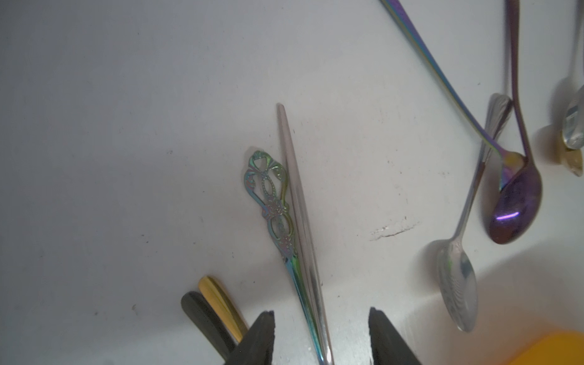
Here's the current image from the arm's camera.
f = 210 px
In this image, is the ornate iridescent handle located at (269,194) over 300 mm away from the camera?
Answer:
No
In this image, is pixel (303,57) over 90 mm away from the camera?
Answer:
Yes
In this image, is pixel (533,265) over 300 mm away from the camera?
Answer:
No
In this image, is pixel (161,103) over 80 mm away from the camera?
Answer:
Yes
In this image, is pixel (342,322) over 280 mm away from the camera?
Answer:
No
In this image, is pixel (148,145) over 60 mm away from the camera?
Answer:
Yes
